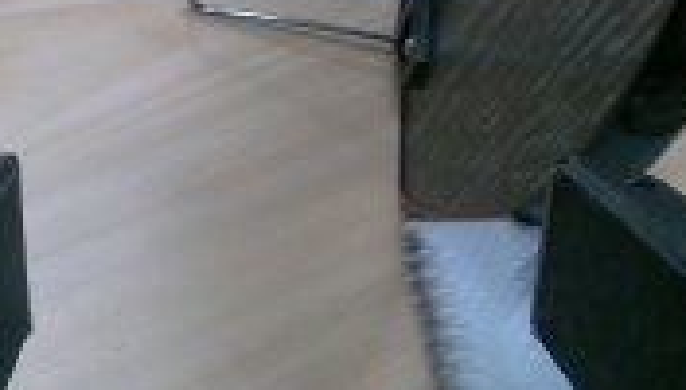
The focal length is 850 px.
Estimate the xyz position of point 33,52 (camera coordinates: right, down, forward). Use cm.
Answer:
(-9.1, -4.2, 23.5)

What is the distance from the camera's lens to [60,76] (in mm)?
236

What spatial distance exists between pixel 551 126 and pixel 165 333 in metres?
0.110

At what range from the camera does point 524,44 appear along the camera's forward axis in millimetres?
187

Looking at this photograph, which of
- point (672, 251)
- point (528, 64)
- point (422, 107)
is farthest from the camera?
point (422, 107)

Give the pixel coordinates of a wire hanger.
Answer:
(309, 5)

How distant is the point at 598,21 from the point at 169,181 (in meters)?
0.127

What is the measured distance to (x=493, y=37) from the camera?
0.206 metres

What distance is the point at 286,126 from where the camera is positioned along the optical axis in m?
0.260

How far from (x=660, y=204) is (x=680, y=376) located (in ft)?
0.063

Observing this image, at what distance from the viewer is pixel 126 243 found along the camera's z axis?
0.224 m

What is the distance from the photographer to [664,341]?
0.271 ft

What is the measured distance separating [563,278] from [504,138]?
0.095m

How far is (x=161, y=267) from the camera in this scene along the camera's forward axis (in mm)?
225

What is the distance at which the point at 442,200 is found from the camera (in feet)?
0.736

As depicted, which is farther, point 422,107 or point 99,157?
point 422,107

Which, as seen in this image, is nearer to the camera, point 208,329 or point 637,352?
point 637,352

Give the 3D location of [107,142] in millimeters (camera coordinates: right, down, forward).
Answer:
(-67, -15, 233)
